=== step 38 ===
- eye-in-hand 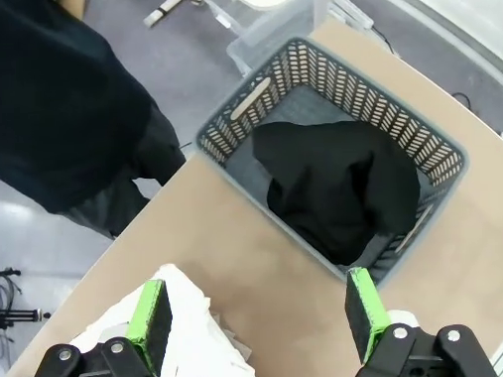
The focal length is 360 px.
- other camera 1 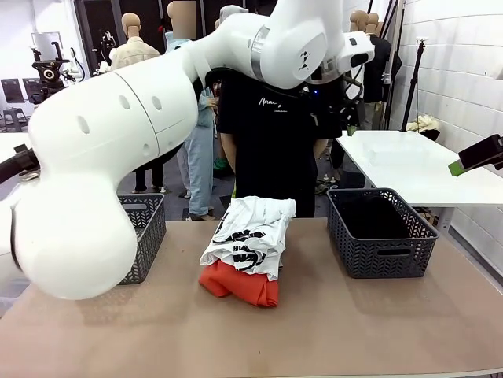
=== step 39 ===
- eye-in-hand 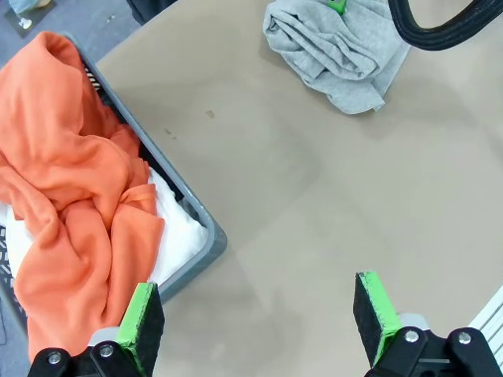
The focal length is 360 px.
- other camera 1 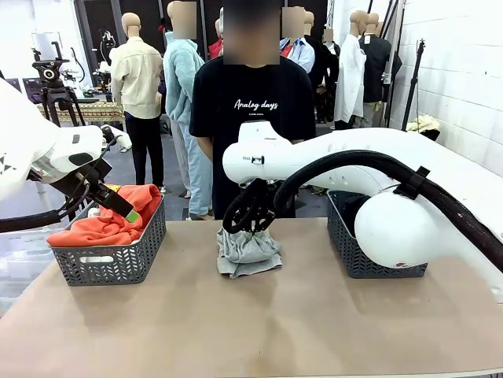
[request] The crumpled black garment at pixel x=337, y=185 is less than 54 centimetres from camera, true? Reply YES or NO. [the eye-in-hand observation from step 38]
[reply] YES
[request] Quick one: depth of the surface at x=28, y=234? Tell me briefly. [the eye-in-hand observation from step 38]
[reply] Somewhere near 161.7 centimetres.
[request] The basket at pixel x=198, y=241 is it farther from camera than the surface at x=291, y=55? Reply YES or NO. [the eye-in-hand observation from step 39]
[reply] NO
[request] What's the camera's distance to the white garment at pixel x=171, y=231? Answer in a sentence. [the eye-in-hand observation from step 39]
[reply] I'd say 31.0 centimetres.
